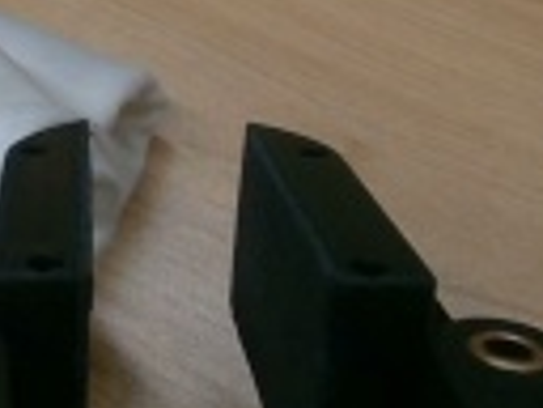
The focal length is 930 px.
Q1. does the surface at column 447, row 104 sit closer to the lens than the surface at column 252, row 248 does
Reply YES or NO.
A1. NO

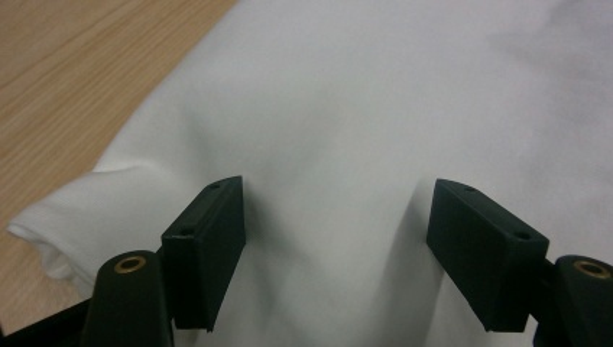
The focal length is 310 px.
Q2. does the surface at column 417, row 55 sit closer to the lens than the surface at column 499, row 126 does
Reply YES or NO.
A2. NO

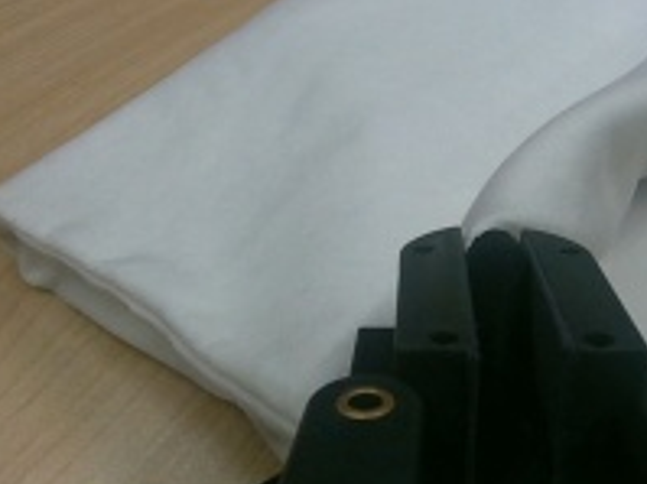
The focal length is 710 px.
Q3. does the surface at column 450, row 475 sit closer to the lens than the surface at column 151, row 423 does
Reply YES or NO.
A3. YES

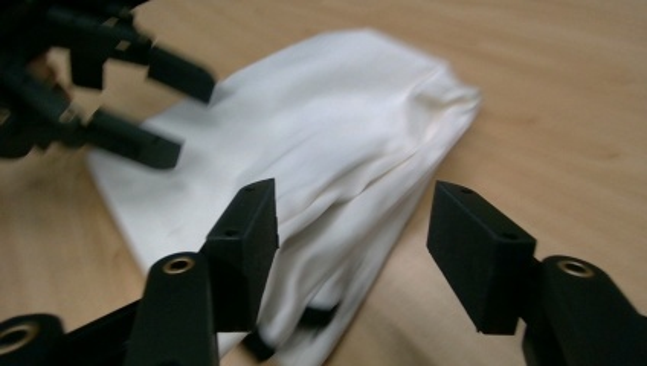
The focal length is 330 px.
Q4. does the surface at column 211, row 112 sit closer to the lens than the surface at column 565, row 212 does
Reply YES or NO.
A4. NO

